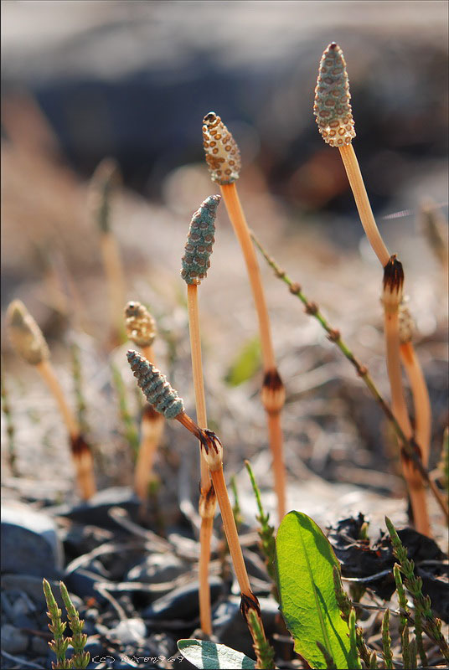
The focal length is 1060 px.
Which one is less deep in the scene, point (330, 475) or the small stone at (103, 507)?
The small stone at (103, 507).
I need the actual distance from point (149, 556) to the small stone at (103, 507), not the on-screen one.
1.0 inches.
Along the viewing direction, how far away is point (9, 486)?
13.6 inches.
